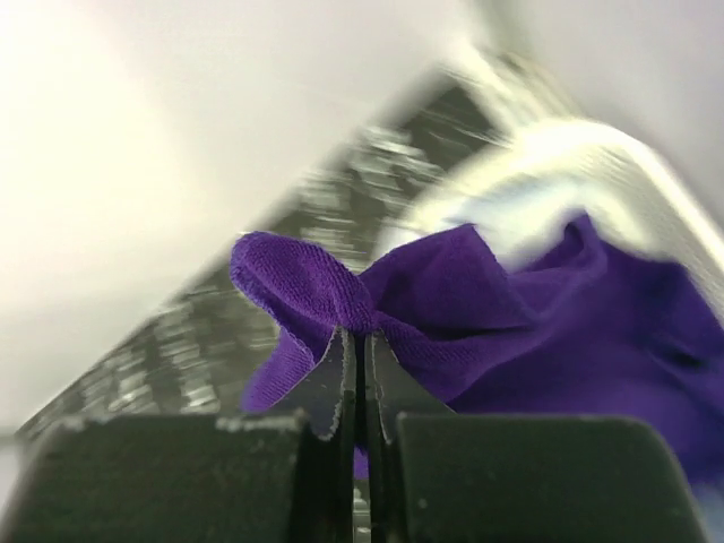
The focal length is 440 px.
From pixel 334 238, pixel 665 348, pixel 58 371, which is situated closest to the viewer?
pixel 665 348

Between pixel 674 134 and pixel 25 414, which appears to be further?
pixel 25 414

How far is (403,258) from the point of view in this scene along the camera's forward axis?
0.17 m

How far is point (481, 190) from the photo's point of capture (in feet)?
1.43

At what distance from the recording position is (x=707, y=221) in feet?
1.09

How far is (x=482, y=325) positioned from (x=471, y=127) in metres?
0.42

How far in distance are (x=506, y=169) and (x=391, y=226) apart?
0.18 meters

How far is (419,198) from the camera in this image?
551 mm

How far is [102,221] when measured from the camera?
543 mm

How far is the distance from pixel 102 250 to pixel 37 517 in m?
0.65

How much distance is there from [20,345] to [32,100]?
478mm

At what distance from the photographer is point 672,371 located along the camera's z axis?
1.109 ft

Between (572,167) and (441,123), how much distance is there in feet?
0.64

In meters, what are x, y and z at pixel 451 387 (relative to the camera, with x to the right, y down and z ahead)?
(0.030, 0.039, 0.154)

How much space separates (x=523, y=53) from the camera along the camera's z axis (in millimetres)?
529

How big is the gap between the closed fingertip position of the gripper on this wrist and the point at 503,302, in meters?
0.06

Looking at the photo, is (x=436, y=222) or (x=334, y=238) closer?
(x=436, y=222)

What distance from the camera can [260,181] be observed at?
1.999 ft

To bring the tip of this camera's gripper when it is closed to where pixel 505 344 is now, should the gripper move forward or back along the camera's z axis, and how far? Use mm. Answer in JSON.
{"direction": "forward", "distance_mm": 23}

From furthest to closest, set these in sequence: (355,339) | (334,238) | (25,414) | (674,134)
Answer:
1. (25,414)
2. (334,238)
3. (674,134)
4. (355,339)

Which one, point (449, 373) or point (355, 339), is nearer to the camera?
point (355, 339)

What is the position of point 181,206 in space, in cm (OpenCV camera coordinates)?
(-24.4, -9.2, 58.2)

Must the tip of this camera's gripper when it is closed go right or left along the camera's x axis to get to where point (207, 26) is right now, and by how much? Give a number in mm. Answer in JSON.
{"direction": "left", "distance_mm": 142}

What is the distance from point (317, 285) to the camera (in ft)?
0.48

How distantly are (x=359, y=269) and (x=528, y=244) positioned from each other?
226 millimetres

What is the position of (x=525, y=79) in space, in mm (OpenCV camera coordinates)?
(189, -234, 524)

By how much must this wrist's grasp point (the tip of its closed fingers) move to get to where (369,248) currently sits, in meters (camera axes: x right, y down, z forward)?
(0.005, -0.056, 0.425)
